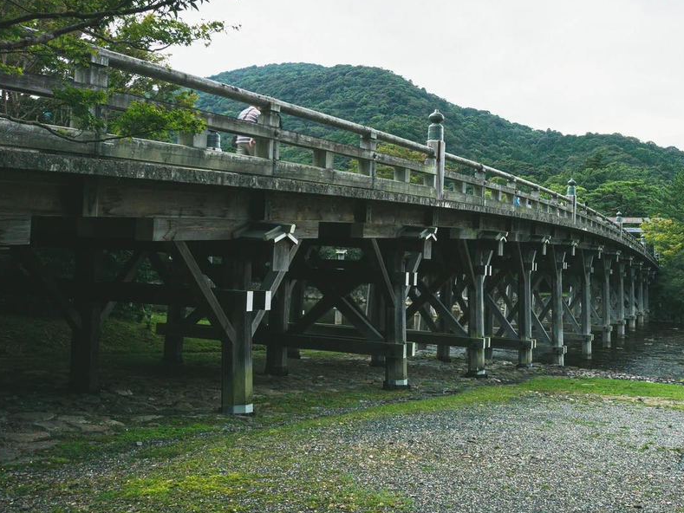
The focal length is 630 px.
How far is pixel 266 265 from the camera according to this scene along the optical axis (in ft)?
27.2

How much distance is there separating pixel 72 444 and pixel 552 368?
41.5 ft

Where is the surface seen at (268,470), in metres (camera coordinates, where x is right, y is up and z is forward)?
(-0.59, -1.75, 5.27)

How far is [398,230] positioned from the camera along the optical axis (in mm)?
10728

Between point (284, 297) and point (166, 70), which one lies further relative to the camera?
point (284, 297)

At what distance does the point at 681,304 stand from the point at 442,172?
3571 centimetres

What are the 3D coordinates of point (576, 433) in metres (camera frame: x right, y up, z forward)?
(2.77, -2.10, 7.27)

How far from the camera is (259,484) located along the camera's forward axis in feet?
16.0

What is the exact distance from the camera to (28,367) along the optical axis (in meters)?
10.7

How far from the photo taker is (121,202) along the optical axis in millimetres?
6171

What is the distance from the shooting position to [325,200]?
8.89 meters

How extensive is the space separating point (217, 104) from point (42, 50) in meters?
66.5

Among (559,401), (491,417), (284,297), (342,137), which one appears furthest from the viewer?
(342,137)

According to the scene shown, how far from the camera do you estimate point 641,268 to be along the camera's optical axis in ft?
128

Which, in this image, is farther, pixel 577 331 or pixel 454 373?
pixel 577 331

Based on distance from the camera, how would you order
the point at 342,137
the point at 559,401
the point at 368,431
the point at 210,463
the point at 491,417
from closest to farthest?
the point at 210,463
the point at 368,431
the point at 491,417
the point at 559,401
the point at 342,137

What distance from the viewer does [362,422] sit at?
7507 millimetres

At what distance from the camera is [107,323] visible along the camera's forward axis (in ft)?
54.6

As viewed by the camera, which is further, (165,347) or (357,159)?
(165,347)

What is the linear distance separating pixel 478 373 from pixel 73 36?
10800 mm

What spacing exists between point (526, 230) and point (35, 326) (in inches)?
471

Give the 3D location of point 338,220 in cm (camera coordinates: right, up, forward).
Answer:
(-4, 53, 928)

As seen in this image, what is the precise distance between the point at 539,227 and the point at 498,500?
13.0 meters
